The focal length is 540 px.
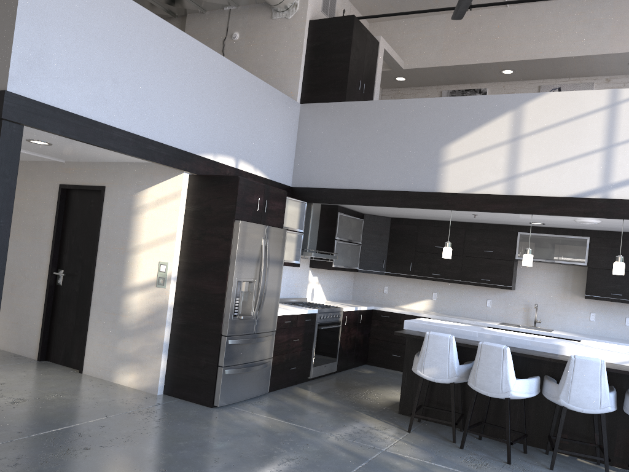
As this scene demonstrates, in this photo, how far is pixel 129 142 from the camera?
4.70 m

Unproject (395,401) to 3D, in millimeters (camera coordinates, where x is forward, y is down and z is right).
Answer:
(6116, 1764, 907)

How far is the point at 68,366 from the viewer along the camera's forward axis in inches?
237

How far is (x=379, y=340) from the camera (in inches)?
320

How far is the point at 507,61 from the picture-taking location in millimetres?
7794

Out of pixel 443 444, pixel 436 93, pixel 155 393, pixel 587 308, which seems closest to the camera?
pixel 443 444

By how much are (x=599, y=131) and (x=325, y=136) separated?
10.2ft

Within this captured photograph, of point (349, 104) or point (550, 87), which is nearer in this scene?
point (349, 104)

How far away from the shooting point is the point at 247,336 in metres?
5.34

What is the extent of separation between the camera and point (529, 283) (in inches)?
308

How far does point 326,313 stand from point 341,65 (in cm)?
316

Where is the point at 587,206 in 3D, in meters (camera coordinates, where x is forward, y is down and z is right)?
(5.42, -0.38, 2.72)

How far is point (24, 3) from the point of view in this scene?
3.81 meters

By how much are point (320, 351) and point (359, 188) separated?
6.81 feet

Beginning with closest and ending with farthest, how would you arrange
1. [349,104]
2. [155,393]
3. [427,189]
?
[155,393] < [427,189] < [349,104]

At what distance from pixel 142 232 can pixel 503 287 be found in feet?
16.2

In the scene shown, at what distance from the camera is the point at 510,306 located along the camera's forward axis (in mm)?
7915

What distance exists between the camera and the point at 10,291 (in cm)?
652

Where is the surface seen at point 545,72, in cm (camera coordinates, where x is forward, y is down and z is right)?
(803, -254, 340)

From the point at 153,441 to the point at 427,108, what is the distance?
179 inches

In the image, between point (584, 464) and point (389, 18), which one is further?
point (389, 18)

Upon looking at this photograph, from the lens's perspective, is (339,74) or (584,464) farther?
(339,74)

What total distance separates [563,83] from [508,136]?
311 cm
